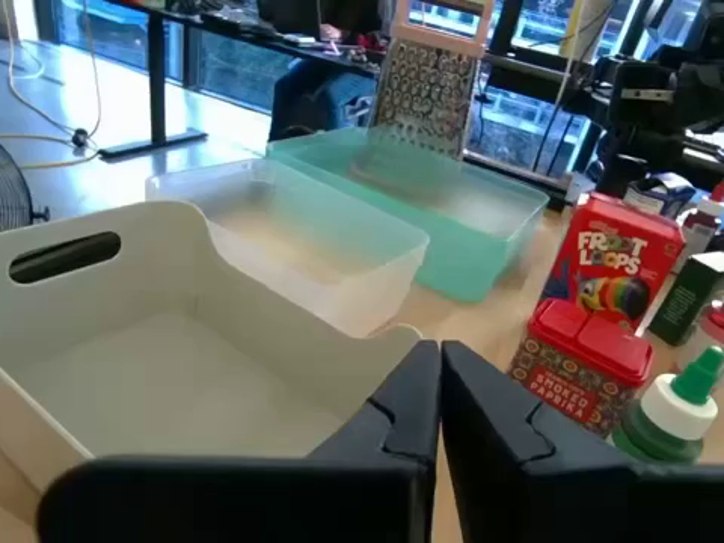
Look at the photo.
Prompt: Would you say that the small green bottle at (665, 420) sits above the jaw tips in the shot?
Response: no

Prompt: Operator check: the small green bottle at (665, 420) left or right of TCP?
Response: right

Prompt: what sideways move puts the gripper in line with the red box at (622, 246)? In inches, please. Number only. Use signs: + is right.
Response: +5.9

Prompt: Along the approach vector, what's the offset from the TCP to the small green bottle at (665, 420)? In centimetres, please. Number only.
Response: 8.1

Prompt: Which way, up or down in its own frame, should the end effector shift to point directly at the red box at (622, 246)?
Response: down

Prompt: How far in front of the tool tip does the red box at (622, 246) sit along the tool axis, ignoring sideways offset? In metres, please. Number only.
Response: 0.228

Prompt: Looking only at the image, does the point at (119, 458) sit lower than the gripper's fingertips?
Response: yes

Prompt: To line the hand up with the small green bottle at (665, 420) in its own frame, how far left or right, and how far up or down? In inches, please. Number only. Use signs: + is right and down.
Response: [+4.3, +3.0]

